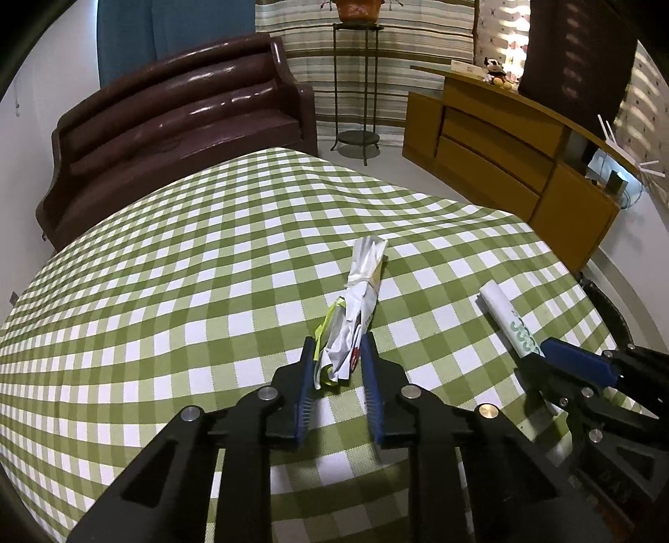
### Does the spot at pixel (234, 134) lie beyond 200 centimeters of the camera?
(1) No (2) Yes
(1)

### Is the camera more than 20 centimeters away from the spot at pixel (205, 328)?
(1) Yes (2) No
(2)

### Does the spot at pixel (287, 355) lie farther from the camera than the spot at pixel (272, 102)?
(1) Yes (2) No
(2)

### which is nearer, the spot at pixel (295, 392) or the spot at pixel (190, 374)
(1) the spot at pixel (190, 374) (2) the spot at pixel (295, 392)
(2)

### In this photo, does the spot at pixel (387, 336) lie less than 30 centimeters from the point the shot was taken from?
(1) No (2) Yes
(2)

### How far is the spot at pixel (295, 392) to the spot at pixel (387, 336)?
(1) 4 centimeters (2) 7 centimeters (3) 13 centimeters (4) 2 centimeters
(2)

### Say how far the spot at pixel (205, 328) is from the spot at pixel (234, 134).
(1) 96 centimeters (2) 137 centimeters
(2)

